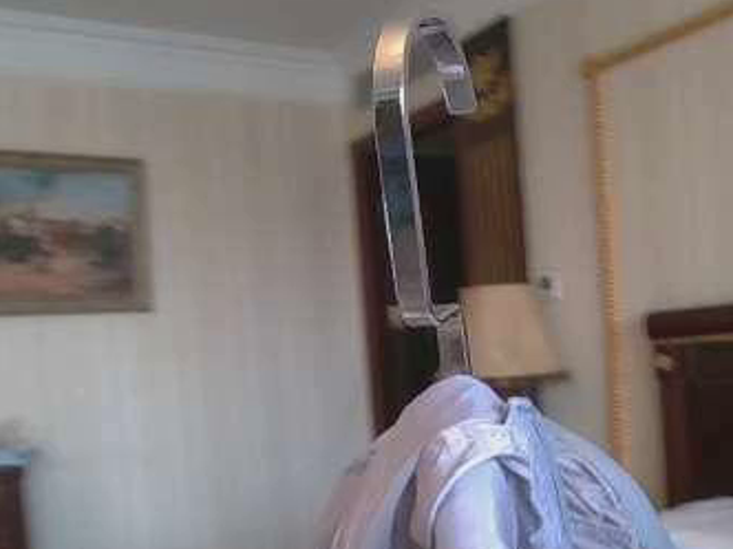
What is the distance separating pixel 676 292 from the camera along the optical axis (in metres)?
2.49

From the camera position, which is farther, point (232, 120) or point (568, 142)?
point (232, 120)

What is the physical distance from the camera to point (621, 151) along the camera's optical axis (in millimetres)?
2680

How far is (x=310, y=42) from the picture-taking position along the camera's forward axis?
13.075 ft

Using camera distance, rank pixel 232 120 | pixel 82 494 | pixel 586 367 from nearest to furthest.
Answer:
pixel 586 367 → pixel 82 494 → pixel 232 120

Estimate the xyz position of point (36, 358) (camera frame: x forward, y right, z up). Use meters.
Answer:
(3.352, -1.244, -0.323)

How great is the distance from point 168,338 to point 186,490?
0.63 metres

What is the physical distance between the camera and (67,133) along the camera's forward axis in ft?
11.57

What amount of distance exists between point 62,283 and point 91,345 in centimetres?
25.9

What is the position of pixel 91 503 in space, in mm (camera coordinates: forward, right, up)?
(3377, -1071, -897)

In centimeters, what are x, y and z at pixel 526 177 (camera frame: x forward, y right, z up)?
(305.9, 55.9, 33.4)

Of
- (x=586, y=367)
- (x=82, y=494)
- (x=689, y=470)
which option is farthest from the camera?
(x=82, y=494)

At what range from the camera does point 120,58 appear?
3670 millimetres

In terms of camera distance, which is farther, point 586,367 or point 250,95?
point 250,95

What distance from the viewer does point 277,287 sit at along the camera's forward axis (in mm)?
3893

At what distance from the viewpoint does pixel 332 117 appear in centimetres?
414.1

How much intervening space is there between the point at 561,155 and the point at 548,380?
0.76 meters

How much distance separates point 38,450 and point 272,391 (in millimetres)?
988

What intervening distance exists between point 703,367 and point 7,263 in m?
2.49

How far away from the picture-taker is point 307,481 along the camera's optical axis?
3.84 metres

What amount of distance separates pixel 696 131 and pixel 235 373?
2.15m

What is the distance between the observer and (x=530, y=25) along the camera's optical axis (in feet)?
9.95

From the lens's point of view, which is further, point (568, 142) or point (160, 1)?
point (160, 1)
